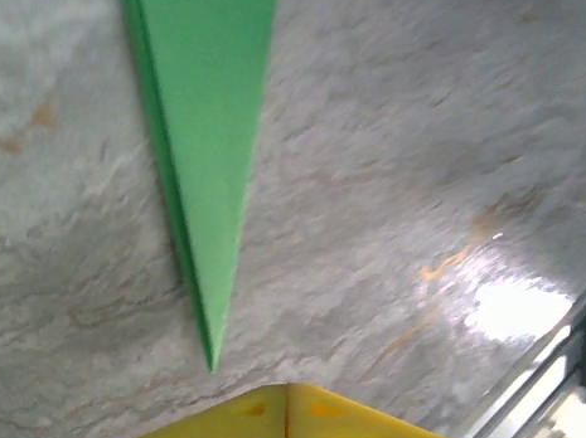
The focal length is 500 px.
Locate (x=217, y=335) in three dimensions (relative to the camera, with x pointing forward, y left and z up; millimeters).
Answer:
(116, 18, -27)

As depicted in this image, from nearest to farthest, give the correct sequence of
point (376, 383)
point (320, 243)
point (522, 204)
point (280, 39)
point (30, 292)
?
point (30, 292) < point (280, 39) < point (320, 243) < point (376, 383) < point (522, 204)

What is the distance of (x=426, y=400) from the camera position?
0.185 m

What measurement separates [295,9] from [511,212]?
0.123 meters

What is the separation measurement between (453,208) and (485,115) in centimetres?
3.2

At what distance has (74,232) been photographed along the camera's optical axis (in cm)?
9.0

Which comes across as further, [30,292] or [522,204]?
[522,204]

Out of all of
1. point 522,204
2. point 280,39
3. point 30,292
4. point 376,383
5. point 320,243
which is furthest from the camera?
point 522,204

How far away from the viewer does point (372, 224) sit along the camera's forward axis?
0.142m

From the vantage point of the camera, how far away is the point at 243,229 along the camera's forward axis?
11.4 cm

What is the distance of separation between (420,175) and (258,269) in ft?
0.200

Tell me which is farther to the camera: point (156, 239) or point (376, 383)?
point (376, 383)

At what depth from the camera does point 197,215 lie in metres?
0.105

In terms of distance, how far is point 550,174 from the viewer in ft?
0.665

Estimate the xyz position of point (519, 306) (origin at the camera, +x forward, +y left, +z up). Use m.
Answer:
(0.216, -0.098, -0.038)

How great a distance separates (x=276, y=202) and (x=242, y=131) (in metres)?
0.020

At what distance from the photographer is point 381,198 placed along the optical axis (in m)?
0.142

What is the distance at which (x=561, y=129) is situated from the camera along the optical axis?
19.8cm

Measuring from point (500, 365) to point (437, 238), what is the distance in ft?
0.298

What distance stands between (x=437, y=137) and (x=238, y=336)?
0.084 m

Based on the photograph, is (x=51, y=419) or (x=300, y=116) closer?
(x=51, y=419)

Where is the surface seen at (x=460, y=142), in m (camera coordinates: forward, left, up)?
(0.159, -0.053, 0.024)

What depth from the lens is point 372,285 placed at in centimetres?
14.9
